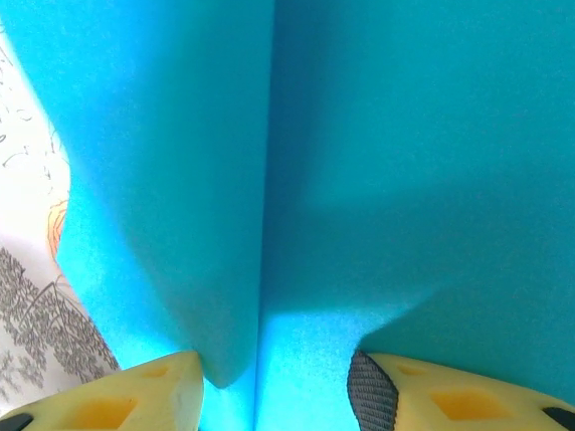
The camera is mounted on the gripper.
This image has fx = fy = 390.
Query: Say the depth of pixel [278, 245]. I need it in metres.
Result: 0.080
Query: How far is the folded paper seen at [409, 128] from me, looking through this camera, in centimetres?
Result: 6.3
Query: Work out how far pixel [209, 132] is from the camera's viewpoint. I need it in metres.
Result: 0.069
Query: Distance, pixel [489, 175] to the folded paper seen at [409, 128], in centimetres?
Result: 1.4
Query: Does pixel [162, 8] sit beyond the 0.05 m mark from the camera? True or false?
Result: True.
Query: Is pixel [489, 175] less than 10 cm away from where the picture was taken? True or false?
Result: True.
